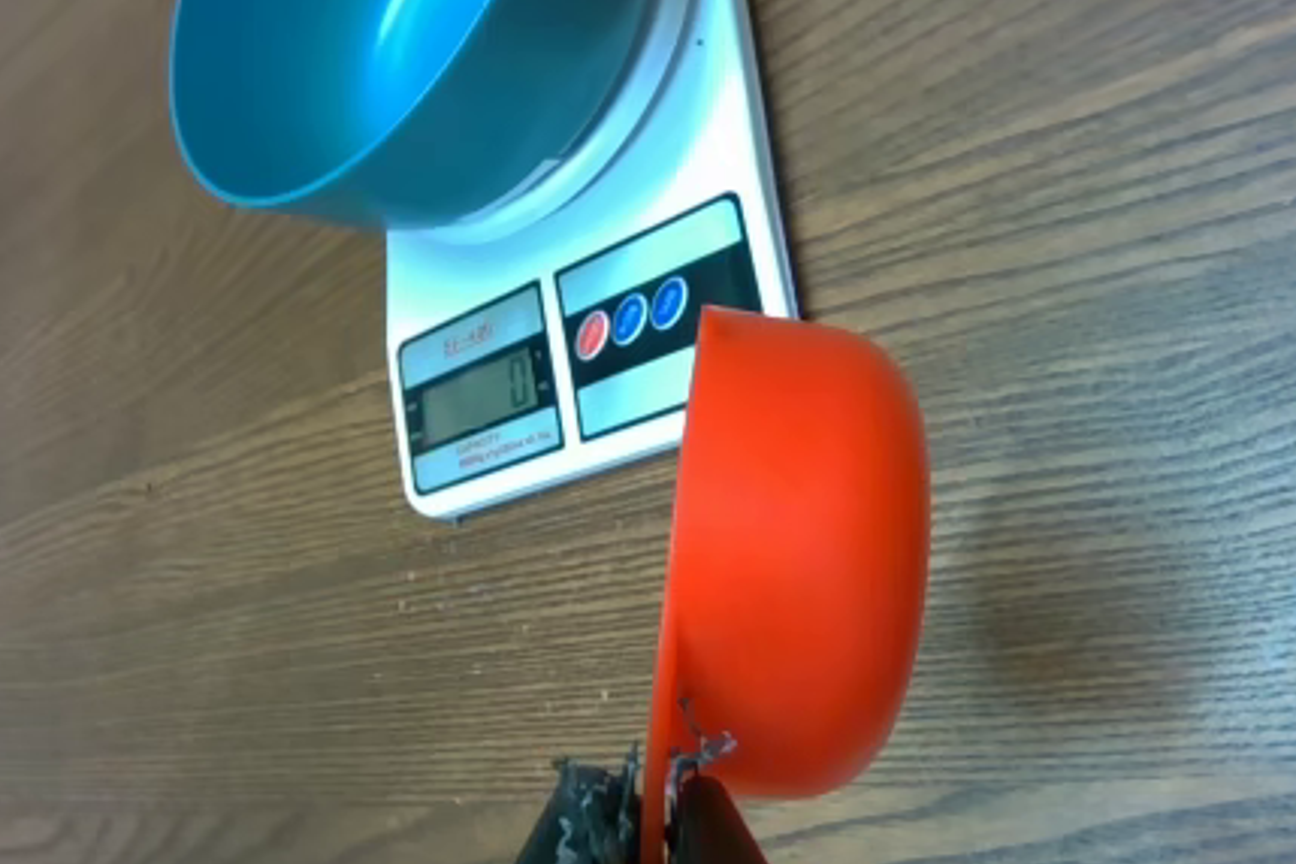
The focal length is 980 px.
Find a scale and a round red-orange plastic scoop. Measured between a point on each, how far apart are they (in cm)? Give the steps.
Scale: at (551, 291), depth ≈ 30.8 cm
Round red-orange plastic scoop: at (802, 524), depth ≈ 10.4 cm
Offset in the image plane ≈ 7.9 cm
Depth offset = 30.8 − 10.4 = 20.4 cm
Total distance = √(offset in the image plane² + depth offset²) = √(7.9² + 20.4²) = 21.9 cm
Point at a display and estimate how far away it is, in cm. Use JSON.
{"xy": [484, 394], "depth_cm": 32.1}
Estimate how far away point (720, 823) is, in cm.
8.1
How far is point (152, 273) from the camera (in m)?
0.514
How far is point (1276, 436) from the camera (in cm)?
20.6
